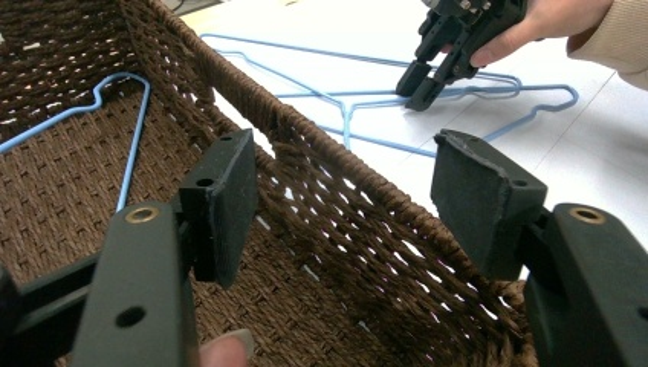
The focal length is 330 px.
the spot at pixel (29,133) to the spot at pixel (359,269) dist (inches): 12
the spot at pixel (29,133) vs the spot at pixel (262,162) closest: spot at pixel (262,162)
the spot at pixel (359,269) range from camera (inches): 7
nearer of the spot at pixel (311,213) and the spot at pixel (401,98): spot at pixel (311,213)
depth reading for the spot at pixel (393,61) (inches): 16
